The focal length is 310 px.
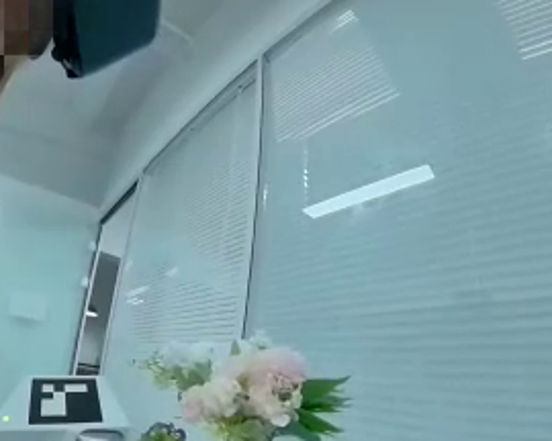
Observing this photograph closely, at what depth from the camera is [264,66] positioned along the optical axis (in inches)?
52.20

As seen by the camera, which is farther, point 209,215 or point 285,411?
point 209,215

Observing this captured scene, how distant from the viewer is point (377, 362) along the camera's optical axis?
0.550 m

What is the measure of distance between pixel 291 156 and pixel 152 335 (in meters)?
0.853

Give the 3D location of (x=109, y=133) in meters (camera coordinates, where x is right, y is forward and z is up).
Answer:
(-1.526, 2.822, 0.940)

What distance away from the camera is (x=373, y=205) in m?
0.717

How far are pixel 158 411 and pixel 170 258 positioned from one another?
644mm

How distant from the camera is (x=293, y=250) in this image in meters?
0.813

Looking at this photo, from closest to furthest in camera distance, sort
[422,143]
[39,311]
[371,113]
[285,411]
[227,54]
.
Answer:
[285,411] → [422,143] → [371,113] → [227,54] → [39,311]

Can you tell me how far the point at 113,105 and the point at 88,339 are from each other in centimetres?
211.3

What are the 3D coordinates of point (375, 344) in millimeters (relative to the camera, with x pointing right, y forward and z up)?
(198, 572, -219)

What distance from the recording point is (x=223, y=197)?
115.0 cm

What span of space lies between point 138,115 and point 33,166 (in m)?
1.028

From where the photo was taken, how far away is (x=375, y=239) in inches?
26.62

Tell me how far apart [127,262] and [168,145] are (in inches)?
28.20

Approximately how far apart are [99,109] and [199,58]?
4.203 feet

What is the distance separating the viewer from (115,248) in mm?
2247

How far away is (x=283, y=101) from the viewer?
3.703 feet

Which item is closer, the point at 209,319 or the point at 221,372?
the point at 221,372

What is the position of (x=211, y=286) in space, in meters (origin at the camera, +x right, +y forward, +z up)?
(-0.202, 0.977, -0.209)

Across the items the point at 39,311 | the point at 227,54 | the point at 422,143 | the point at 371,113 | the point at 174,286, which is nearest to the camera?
the point at 422,143

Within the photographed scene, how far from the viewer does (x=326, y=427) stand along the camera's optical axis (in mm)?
300

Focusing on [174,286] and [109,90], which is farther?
[109,90]
